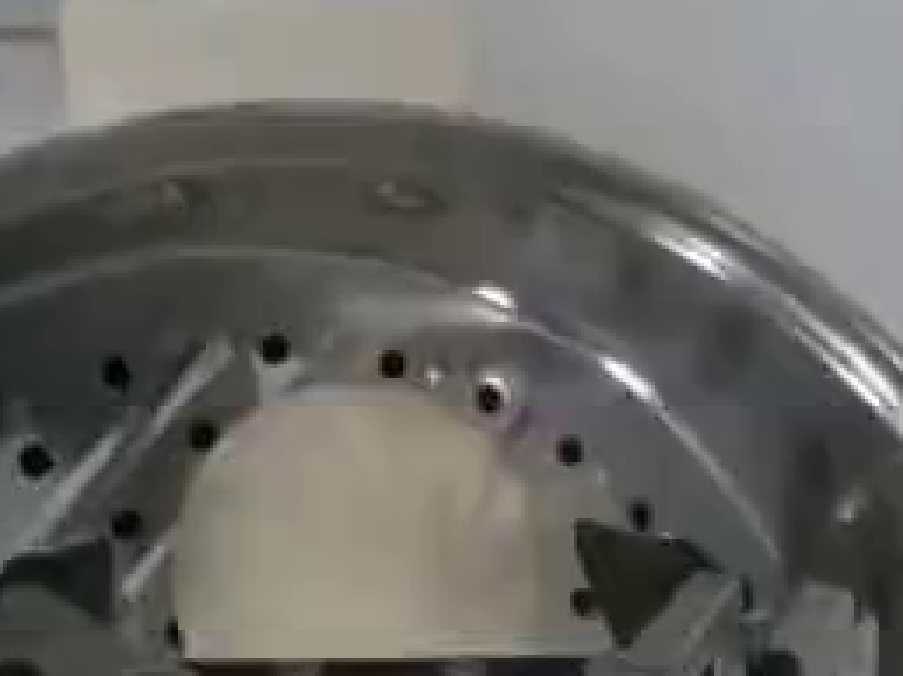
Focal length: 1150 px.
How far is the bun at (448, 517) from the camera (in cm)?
25.6
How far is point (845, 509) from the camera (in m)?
0.23
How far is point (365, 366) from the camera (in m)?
0.26
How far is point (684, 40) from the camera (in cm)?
47.8
